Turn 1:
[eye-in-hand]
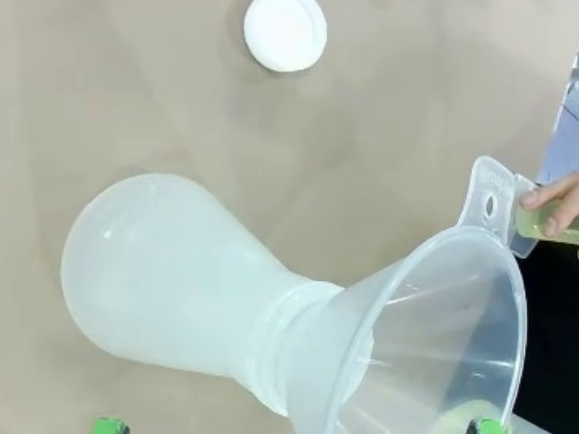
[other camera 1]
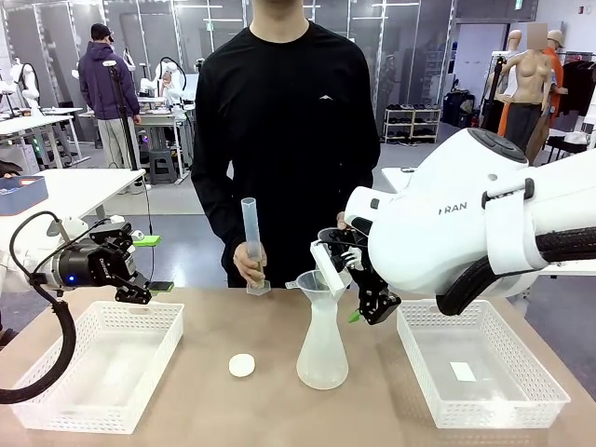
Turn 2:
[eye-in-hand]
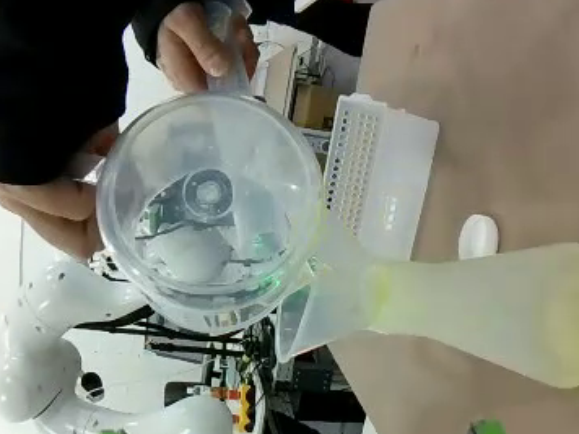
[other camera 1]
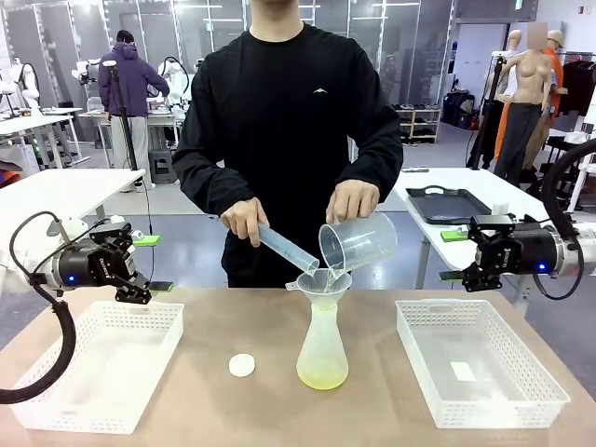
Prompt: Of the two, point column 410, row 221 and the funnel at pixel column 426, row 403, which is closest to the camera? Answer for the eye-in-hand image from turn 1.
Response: The funnel at pixel column 426, row 403.

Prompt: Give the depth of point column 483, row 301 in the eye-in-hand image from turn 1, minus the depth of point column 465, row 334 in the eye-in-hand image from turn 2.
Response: -16.5 centimeters.

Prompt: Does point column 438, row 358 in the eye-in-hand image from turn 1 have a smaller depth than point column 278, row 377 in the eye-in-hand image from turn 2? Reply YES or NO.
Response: YES.

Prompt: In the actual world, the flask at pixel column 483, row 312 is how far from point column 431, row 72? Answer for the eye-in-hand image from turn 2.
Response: 44.6 centimeters.

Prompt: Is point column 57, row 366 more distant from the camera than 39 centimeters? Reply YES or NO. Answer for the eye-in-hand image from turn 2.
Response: YES.

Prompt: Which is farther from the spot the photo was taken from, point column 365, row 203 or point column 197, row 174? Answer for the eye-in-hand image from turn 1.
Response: Point column 365, row 203.

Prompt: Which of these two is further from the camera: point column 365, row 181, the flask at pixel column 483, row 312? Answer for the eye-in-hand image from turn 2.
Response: Point column 365, row 181.

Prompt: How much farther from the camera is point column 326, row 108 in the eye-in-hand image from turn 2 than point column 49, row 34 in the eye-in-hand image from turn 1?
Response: 338.8 centimeters.

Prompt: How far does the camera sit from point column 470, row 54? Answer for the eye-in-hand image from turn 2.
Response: 62.2 centimeters.

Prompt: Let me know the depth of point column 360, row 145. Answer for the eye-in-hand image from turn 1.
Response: 40.4 centimeters.

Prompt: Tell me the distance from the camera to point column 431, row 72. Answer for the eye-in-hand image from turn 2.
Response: 71.5 centimeters.

